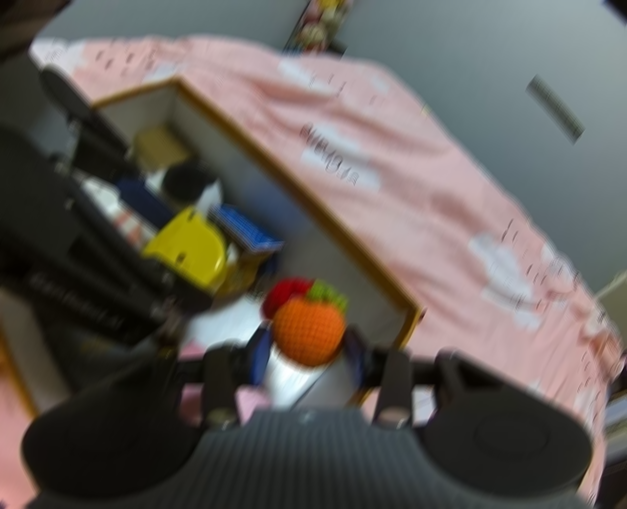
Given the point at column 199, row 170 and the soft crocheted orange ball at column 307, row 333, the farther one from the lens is the point at column 199, row 170.
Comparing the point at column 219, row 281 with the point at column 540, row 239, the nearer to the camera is the point at column 219, row 281.
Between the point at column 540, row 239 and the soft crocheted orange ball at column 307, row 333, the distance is 0.979 m.
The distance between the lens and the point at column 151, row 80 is 0.292 m.
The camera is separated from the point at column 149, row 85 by 0.202 m.
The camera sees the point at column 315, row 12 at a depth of 1.351 m.
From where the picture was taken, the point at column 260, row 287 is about 0.264 m away.
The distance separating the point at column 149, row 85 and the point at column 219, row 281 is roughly 0.200 m.
